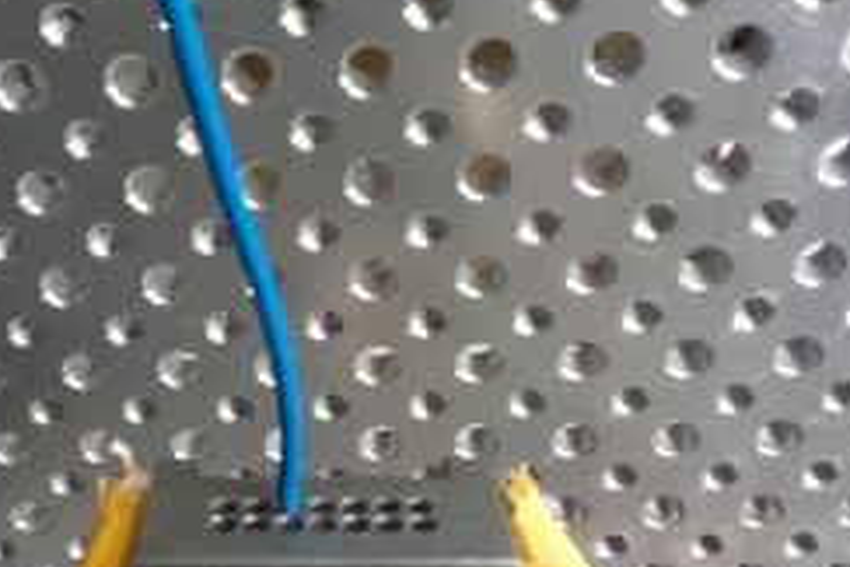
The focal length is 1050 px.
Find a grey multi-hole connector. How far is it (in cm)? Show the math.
Position in the image: (390, 558)
Edges: (138, 546), (512, 546)
Size in pixels = 512 - 138 = 374 px
Physical size: about 4.1 cm
Distance = focal length * physical size / size in pixels = 1050 * 4.1 / 374 = 11.5 cm
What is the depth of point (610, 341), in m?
0.20
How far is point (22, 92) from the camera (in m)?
0.18
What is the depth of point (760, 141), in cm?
17.9
